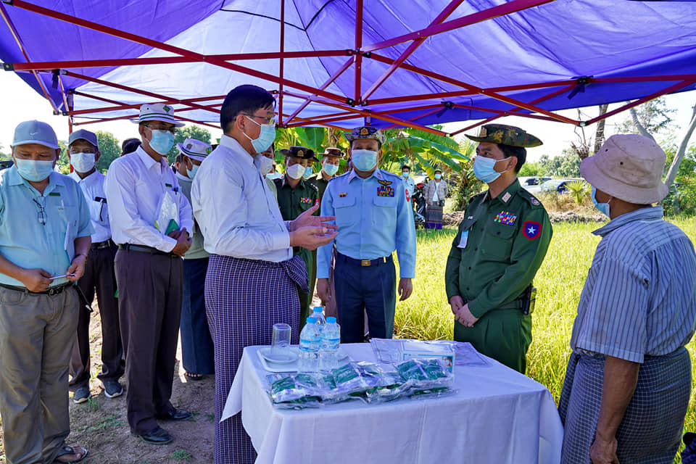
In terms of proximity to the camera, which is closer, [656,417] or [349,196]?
[656,417]

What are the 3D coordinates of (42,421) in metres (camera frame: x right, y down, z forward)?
(-1.77, 1.10, 2.52)

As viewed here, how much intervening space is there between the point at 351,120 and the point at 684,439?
18.3 feet

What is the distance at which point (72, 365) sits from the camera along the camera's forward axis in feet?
11.6

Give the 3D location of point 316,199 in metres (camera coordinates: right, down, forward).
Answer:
(-0.37, -0.38, 5.16)

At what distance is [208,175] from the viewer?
6.77 ft

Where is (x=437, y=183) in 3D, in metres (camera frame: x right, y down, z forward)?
(3.06, -1.65, 14.86)

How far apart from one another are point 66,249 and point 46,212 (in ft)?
0.78

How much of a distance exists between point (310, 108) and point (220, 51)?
55.6 inches

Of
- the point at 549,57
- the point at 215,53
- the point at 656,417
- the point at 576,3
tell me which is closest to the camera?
the point at 656,417

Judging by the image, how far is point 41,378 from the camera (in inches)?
98.7

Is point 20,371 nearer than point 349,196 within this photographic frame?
Yes

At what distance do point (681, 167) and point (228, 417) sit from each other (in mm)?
23778

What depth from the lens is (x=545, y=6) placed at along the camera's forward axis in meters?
3.04

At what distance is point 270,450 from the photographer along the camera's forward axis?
140 cm

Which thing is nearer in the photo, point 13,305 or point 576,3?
point 13,305

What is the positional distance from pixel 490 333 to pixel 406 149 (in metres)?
8.93

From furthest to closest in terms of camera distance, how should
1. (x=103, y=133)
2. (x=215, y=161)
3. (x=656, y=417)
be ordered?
(x=103, y=133)
(x=215, y=161)
(x=656, y=417)

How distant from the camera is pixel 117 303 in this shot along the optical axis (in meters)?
3.67

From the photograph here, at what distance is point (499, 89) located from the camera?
4047 mm

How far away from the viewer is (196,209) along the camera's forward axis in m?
2.20

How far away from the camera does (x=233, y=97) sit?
7.11 feet

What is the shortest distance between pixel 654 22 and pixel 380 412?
3129 millimetres
